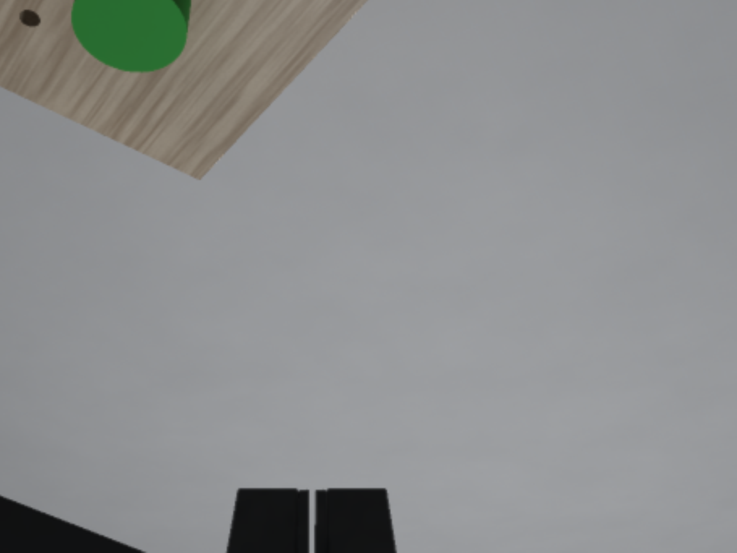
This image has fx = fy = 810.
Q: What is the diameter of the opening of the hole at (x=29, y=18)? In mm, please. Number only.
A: 5
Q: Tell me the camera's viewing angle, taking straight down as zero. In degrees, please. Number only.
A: 54
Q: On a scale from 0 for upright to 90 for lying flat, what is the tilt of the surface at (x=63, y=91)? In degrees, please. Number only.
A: 90
